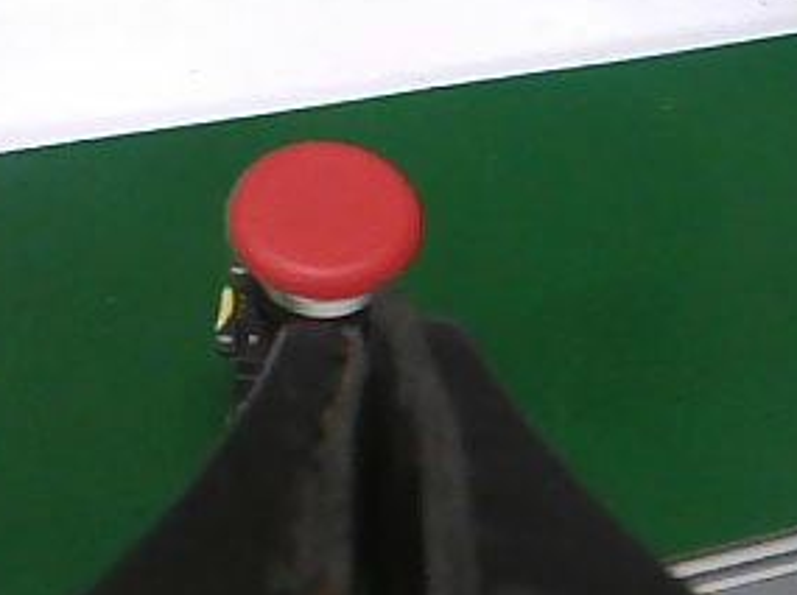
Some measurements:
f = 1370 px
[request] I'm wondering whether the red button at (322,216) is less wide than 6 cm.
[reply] yes
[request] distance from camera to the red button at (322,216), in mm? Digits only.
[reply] 250
